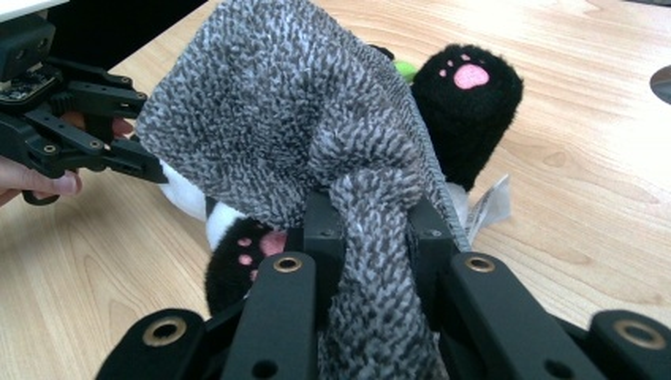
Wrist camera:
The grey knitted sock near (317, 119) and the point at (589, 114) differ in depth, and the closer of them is the grey knitted sock near (317, 119).
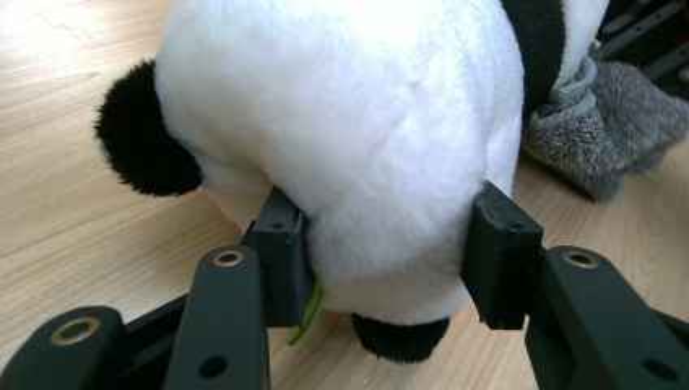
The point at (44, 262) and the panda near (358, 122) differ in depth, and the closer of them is the panda near (358, 122).
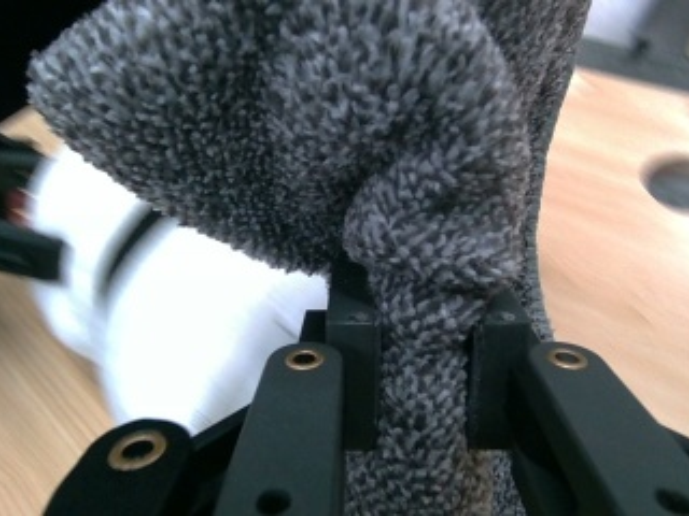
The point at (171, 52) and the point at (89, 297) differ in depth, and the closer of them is the point at (171, 52).
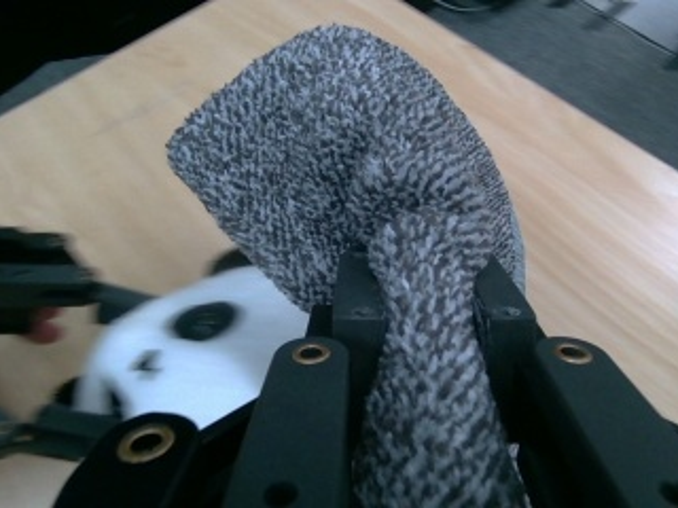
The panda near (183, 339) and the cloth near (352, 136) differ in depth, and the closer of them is the cloth.
